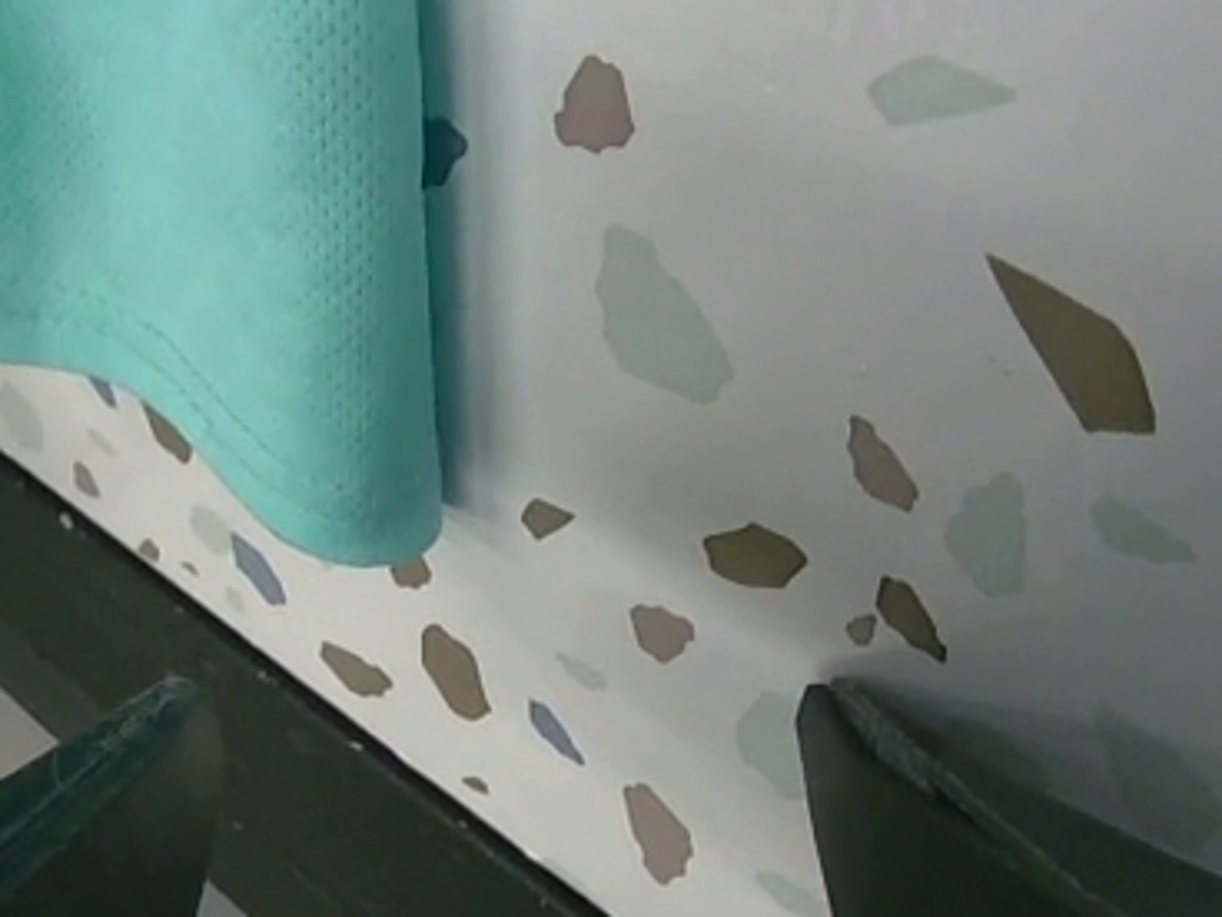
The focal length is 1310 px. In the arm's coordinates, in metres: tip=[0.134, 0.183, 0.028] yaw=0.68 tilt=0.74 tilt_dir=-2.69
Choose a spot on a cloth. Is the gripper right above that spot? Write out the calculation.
Cloth: at (48, 4)
Spot straight below the gripper: (639, 589)
Offset right in the picture ≈ -0.083 m
Offset up in the picture ≈ 0.056 m
Picture right, in the arm's axes = (cos(yaw), sin(yaw)) = (cos(0.68), sin(0.68)) = (0.778, 0.629)
Picture up, in the arm's axes = (-sin(yaw), cos(yaw)) = (-0.629, 0.778)
Move = offset right * picture right + offset up * picture up = -0.083 * (0.778, 0.629) + 0.056 * (-0.629, 0.778) = (-0.100, -0.009) m
New position = tip + move = (0.134, 0.183) + (-0.100, -0.009) = (0.034, 0.174) m
Distance to move = sqrt((-0.100)^2 + (-0.009)^2) = 0.100 m
Lined up (within 0.02 m)? 0.100 >= 0.02, so no
